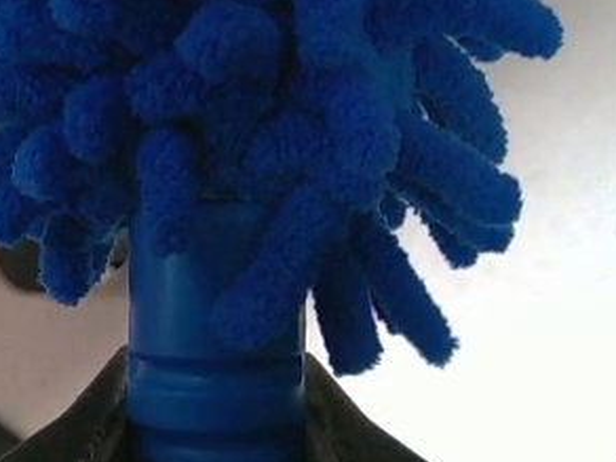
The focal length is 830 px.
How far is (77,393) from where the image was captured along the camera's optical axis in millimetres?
324

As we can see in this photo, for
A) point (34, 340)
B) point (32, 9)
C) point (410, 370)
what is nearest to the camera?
point (32, 9)

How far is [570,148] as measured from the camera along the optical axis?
27.5 cm

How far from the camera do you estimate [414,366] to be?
0.958 ft

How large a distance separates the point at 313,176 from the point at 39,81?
36 mm

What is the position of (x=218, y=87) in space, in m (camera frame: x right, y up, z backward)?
(-0.011, 0.017, -0.100)

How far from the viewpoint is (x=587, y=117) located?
27.3 cm

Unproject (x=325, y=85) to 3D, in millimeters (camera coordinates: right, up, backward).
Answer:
(2, 17, -100)

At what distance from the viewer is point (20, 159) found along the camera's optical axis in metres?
0.100

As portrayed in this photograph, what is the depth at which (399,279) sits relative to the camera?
114 mm

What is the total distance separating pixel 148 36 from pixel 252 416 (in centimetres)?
5.0

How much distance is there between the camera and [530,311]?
28.2cm

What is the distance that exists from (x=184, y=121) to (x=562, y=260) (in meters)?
0.202

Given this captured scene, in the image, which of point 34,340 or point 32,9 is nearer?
point 32,9

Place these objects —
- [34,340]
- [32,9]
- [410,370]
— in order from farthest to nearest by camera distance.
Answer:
1. [34,340]
2. [410,370]
3. [32,9]

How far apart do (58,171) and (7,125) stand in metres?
0.012

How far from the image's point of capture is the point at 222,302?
0.104m

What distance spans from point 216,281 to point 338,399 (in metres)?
0.025

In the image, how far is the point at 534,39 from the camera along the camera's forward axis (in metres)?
0.111

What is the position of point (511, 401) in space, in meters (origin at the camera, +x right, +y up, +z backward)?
(0.068, -0.058, -0.286)

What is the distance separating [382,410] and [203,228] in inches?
8.04

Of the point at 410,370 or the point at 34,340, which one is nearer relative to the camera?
the point at 410,370

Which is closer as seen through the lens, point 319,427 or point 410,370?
point 319,427
